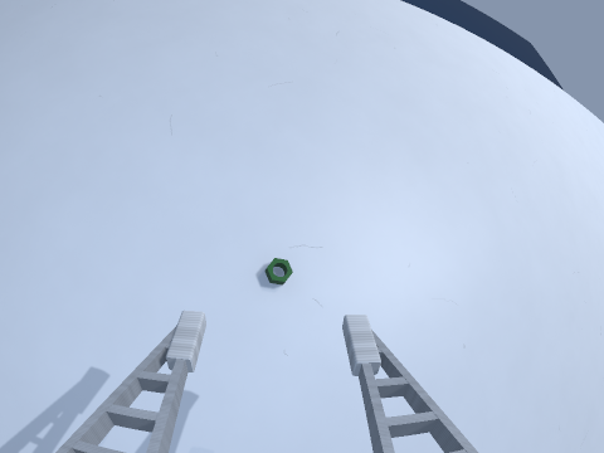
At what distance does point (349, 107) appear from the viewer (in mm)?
330

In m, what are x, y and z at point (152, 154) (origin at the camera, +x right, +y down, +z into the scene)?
(-0.118, -0.058, 0.242)

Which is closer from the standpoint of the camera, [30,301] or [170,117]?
[30,301]

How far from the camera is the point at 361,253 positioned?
0.259 m

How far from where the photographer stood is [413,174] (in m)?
0.316

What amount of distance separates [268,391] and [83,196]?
0.193 metres

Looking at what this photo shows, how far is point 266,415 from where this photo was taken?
0.189 meters

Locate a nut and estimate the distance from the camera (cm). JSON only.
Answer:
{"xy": [283, 267], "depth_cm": 23.1}

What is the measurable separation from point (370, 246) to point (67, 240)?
9.12 inches

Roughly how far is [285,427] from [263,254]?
0.121 m

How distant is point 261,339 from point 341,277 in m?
0.076

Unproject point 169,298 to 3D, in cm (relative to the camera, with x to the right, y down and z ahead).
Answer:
(-8.6, 4.8, 20.2)

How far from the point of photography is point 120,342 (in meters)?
0.180

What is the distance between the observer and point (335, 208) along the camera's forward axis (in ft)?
0.886

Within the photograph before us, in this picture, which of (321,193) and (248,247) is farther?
(321,193)

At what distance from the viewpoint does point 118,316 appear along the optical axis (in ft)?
0.612

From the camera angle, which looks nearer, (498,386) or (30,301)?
(30,301)

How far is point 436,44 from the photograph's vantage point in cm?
48.0
